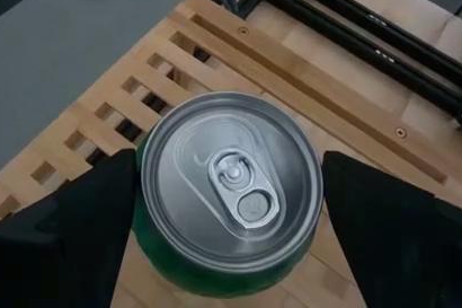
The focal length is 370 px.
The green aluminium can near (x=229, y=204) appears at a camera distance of 10cm.
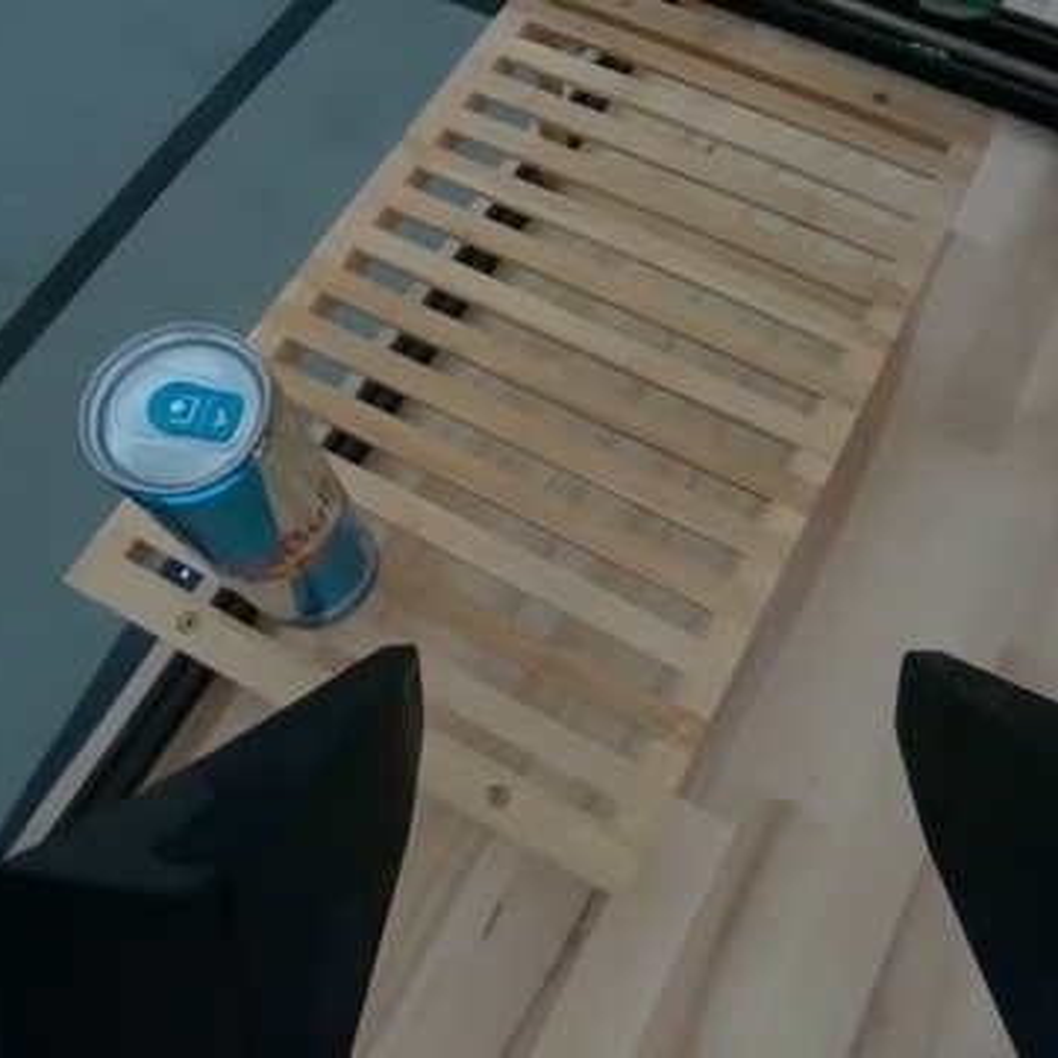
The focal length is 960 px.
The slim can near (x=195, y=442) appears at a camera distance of 25cm.
